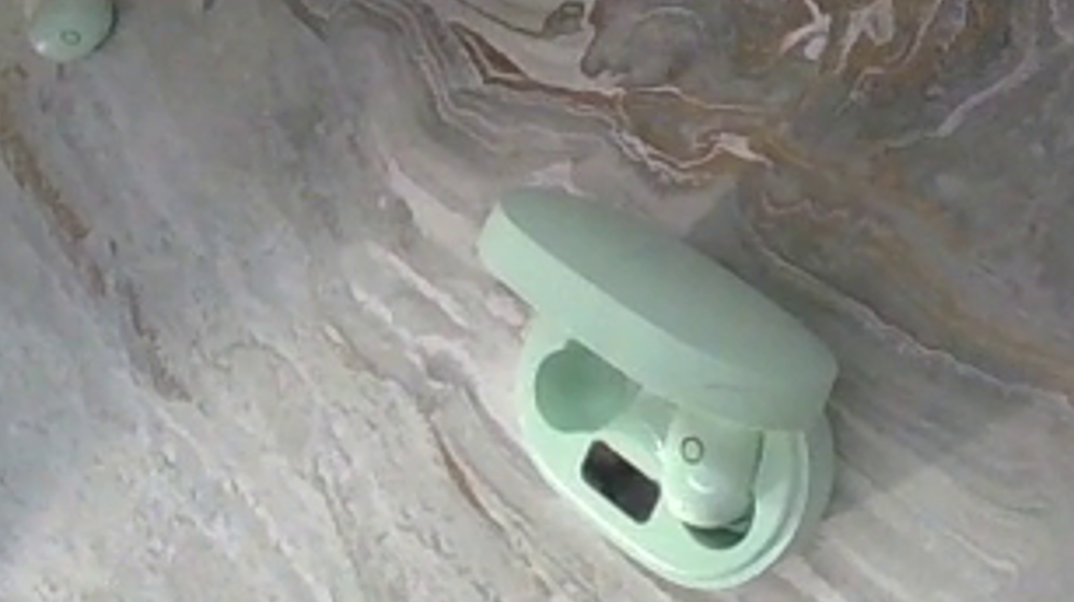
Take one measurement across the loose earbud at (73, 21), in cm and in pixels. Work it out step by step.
Physical size ≈ 2.2 cm
Endpoints: (26, 21), (117, 21)
Size in pixels = 117 − 26 = 91 px
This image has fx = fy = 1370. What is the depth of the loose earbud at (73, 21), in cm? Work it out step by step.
Depth = focal length × physical size ÷ size in pixels = 1370 × 2.2 ÷ 91 = 33.1 cm
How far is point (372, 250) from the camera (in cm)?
28.1
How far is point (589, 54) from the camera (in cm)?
25.4
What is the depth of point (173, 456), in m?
0.31
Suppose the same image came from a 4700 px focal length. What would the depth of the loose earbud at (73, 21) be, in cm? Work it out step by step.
Depth = focal length × physical size ÷ size in pixels = 4700 × 2.2 ÷ 91 = 113.6 cm
